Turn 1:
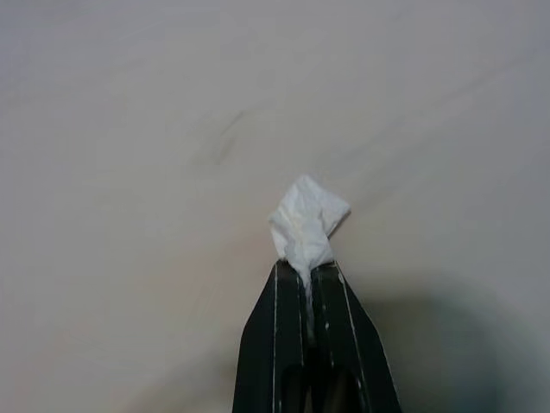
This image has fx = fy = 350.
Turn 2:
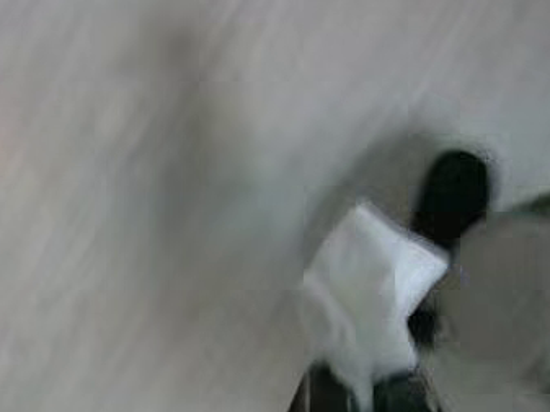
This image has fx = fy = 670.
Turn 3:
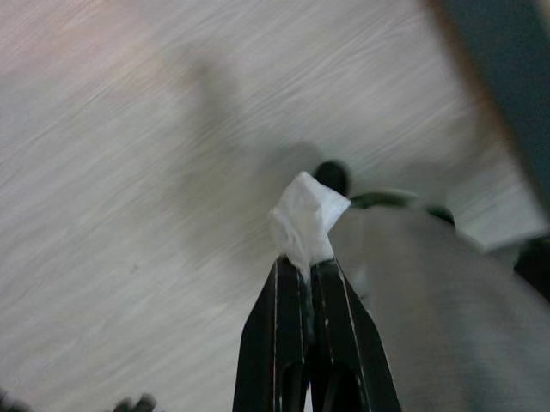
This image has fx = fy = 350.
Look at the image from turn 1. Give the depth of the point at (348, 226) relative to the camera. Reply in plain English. The point at (348, 226) sits 11.4cm from the camera.
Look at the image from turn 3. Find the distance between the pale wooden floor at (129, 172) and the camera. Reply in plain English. The camera sees the pale wooden floor at (129, 172) at a depth of 58.9cm.
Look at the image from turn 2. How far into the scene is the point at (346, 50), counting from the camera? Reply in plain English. The camera is separated from the point at (346, 50) by 58.4cm.
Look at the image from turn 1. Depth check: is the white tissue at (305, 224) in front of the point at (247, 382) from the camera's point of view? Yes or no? No.
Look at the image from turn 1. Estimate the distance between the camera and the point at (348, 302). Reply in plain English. The distance between the lens and the point at (348, 302) is 7.8cm.
